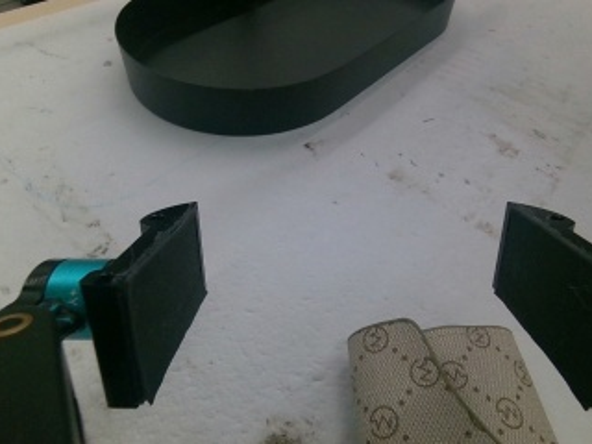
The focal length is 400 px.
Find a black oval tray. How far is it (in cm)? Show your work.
Location: (245, 69)
Endpoints: (126, 67), (393, 67)
Span in the image = 393 - 126 = 267 px
True span ≈ 17.3 cm
Depth = focal length · true span / span in the image = 400 · 17.3 / 267 = 25.9 cm
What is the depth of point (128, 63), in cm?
22.5
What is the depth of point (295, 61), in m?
0.29
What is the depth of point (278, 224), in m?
0.19
